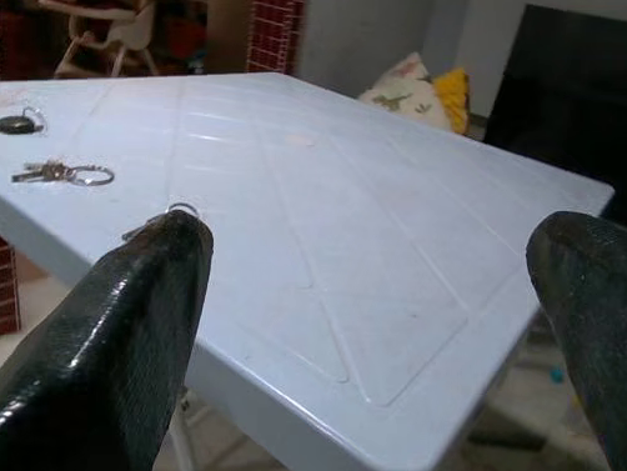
<question>distance camera the spot at pixel (321, 420)
(A) 27 centimetres
(B) 18 centimetres</question>
<answer>A</answer>
<question>How far apart, point to point, are the spot at pixel (521, 210) and the spot at pixel (45, 180)?
(A) 109 centimetres
(B) 53 centimetres</question>
<answer>B</answer>
<question>What's the depth of the spot at pixel (249, 156) in this frame?
(A) 21 centimetres
(B) 36 centimetres
(C) 107 centimetres
(D) 62 centimetres</question>
<answer>D</answer>
<question>How far is the spot at pixel (321, 420) from the spot at pixel (249, 321)?
(A) 15 centimetres
(B) 9 centimetres</question>
<answer>B</answer>
